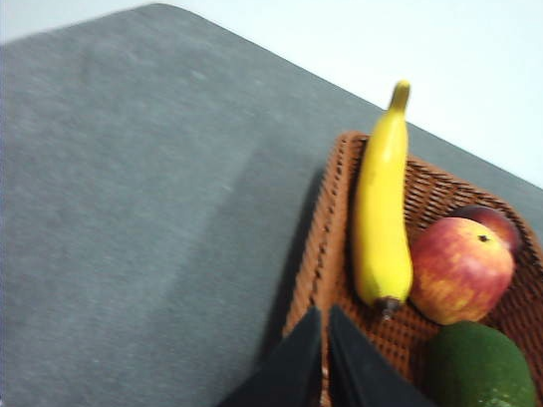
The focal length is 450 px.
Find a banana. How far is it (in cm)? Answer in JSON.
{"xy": [383, 211], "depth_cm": 33.1}
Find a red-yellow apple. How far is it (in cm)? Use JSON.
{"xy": [459, 268], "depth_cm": 29.7}
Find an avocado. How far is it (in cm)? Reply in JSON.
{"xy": [484, 382], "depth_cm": 22.9}
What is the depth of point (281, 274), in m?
0.312
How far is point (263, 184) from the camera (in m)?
0.396
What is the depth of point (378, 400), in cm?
7.7
